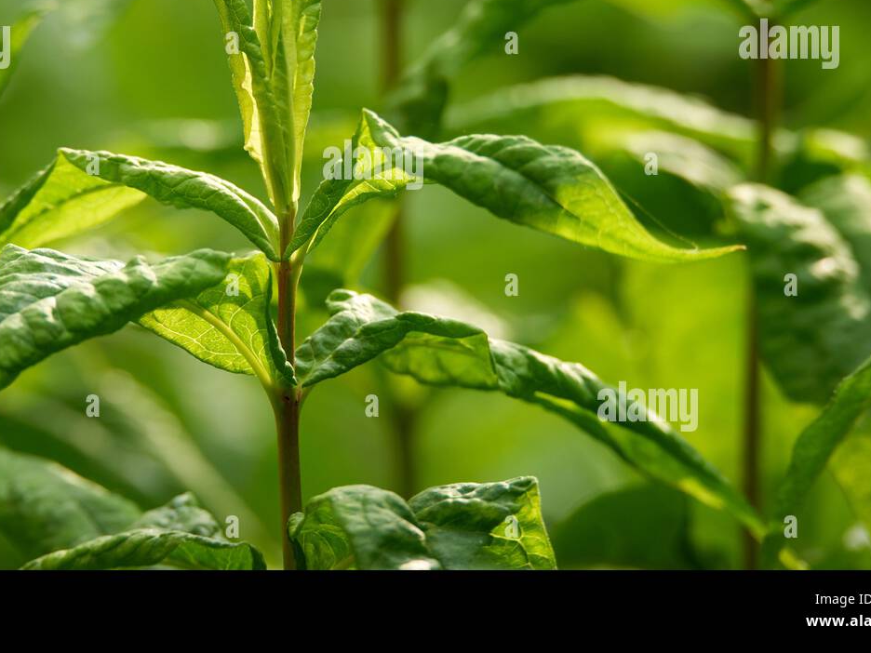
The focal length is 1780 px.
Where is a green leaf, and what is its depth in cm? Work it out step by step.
Position in the image: (509, 378)
Edge pixels: (328, 305), (759, 523)
Size in pixels = √((759 - 328)² + (523 - 305)²) = 483 px
True size ≈ 9.5 cm
Distance = focal length × true size / size in pixels = 1780 × 9.5 / 483 = 35.0 cm
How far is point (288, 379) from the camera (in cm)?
33.2
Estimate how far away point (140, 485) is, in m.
0.49
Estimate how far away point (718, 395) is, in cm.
47.9
